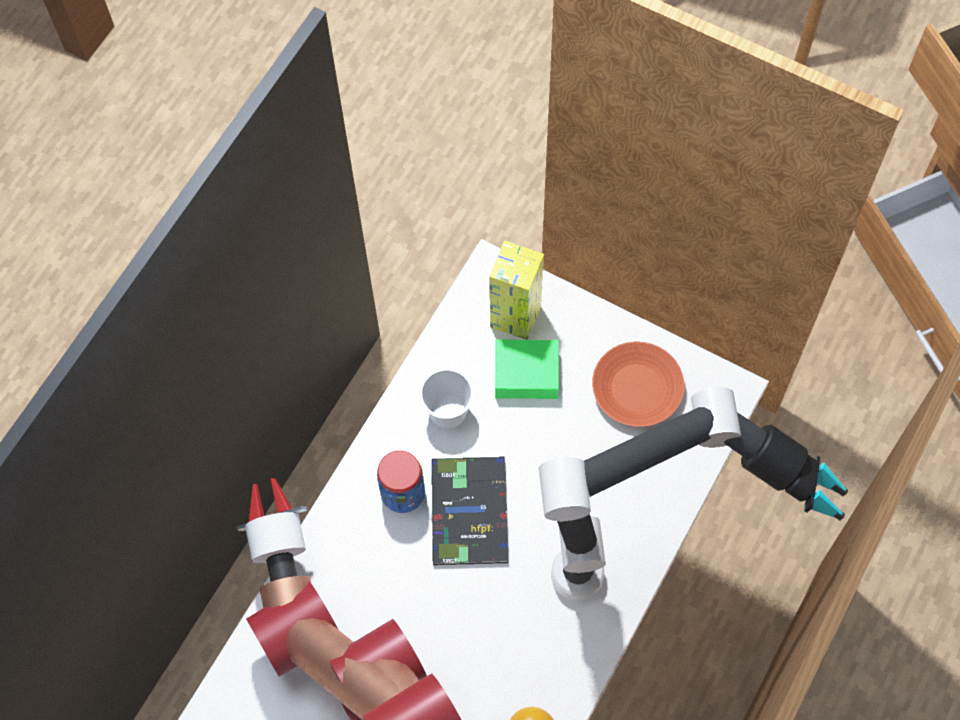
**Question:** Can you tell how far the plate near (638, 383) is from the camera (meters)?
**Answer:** 2.65

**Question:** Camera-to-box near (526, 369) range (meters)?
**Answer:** 2.62

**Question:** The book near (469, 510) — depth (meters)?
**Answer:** 2.55

